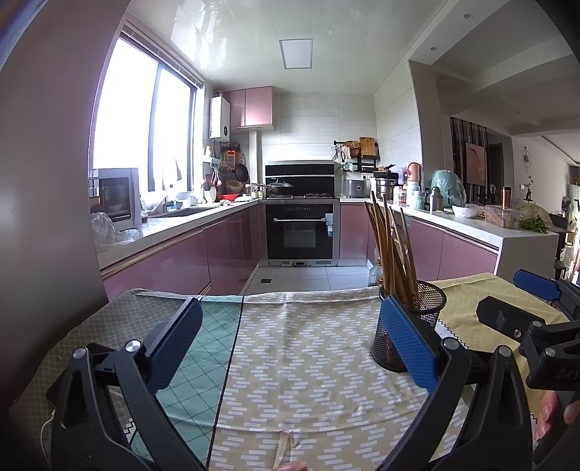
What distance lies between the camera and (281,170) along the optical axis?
279.8 centimetres

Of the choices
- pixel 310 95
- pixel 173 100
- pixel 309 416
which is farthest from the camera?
pixel 310 95

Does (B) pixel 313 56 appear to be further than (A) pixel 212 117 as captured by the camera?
No

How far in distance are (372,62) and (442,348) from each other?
2.579 m

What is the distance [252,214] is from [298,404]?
7.320ft

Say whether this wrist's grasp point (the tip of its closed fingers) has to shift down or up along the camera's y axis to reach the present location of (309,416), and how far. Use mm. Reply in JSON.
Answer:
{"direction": "down", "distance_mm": 154}

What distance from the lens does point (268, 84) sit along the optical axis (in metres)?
2.387

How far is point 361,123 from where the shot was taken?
106.72 inches

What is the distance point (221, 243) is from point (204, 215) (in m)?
0.305

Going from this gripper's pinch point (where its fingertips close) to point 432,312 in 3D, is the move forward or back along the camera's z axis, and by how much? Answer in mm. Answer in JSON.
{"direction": "forward", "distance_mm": 66}

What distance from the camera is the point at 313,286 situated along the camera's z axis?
2.094 meters

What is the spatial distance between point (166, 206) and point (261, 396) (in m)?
1.574

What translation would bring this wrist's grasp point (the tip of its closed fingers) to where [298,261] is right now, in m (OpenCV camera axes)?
(0.086, 0.275, 2.472)

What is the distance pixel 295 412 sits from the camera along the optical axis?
0.589ft

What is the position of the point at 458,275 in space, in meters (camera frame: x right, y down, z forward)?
(0.771, 0.188, 0.810)

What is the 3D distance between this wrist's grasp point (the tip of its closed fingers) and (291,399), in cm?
16.3

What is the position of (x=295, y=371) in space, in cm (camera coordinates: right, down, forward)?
(0.5, 17.3, 24.4)

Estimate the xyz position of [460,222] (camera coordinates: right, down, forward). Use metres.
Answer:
(0.785, -0.057, 0.816)

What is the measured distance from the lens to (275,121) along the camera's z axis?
277.6 cm

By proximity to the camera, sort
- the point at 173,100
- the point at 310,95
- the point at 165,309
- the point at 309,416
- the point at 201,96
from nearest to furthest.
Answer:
the point at 309,416
the point at 165,309
the point at 173,100
the point at 201,96
the point at 310,95

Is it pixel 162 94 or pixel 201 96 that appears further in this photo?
pixel 201 96

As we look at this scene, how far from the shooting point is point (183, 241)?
0.912 meters

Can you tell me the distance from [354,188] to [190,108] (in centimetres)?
215.2

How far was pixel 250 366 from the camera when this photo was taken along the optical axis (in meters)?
0.251

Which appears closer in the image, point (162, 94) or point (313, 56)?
point (162, 94)

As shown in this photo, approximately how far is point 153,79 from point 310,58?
4.999ft

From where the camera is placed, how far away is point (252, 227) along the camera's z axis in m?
2.346
